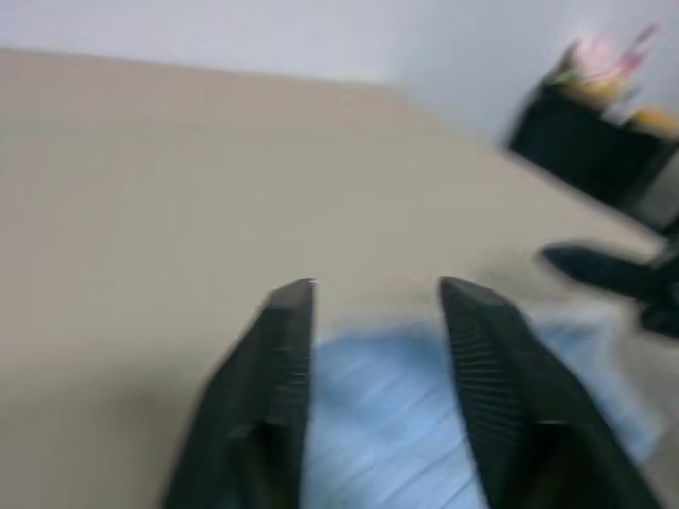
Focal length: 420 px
towel pixel: (382,423)
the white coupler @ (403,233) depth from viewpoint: not in frame
